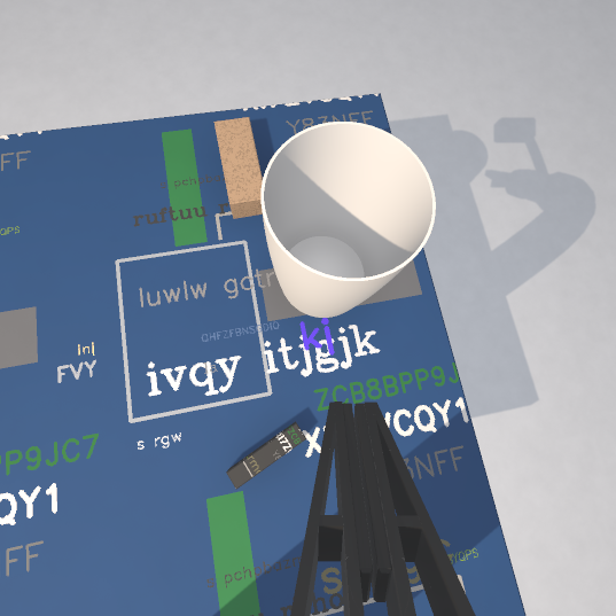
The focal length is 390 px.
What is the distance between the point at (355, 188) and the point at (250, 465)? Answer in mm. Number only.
224
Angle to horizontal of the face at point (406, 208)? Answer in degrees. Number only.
88
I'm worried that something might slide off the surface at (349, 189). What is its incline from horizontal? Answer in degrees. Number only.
86
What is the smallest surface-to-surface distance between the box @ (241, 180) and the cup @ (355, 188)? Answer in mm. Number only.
37
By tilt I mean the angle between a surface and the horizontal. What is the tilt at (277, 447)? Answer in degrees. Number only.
1
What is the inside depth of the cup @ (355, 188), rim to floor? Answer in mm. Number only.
142
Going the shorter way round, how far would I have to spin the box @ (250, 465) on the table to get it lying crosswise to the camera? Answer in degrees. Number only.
34
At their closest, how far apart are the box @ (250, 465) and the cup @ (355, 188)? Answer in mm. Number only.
88
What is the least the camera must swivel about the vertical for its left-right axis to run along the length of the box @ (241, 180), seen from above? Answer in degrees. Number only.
78
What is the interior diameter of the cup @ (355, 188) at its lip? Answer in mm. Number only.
96
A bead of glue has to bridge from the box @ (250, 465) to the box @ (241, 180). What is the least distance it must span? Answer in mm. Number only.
191
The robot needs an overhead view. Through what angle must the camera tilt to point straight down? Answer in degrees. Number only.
14
